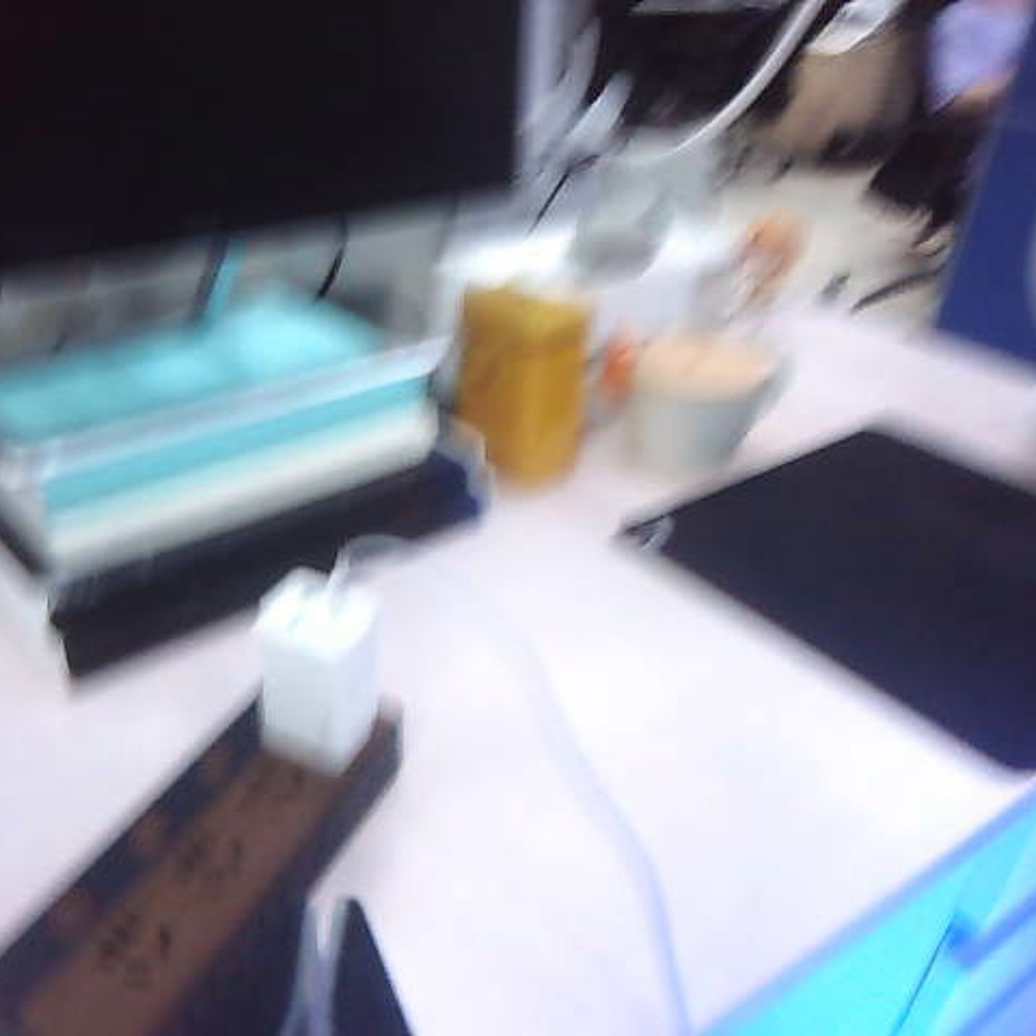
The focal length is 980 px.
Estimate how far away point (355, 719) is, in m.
0.417
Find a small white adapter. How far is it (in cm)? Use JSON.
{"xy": [318, 626], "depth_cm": 40.0}
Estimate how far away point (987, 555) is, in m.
0.629
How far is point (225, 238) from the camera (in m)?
0.567
